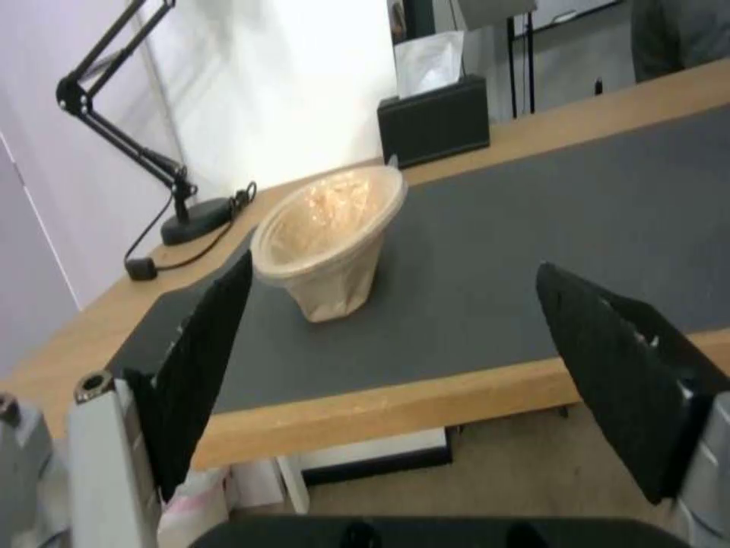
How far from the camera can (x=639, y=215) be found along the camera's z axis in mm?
361

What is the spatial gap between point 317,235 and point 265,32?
53.8cm

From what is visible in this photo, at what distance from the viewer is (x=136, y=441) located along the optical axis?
72 mm

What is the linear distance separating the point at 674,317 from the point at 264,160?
80.3 cm

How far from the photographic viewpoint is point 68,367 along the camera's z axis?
16.95 inches

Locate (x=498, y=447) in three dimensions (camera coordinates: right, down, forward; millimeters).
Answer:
(426, 408, 1175)

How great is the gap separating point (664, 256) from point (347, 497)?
108.7 centimetres

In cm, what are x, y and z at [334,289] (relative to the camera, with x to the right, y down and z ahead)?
(-2.5, 0.9, 32.3)

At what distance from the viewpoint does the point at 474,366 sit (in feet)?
0.877

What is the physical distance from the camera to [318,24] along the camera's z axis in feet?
2.571

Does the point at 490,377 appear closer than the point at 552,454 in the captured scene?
Yes

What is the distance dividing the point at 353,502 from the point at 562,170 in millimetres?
983

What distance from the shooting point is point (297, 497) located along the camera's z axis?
46.56 inches

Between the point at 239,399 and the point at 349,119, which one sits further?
the point at 349,119

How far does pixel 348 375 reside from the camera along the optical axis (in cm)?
29.6

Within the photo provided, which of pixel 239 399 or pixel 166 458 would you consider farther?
pixel 239 399

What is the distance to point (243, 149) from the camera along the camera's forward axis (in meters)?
0.875

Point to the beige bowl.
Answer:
[331,236]
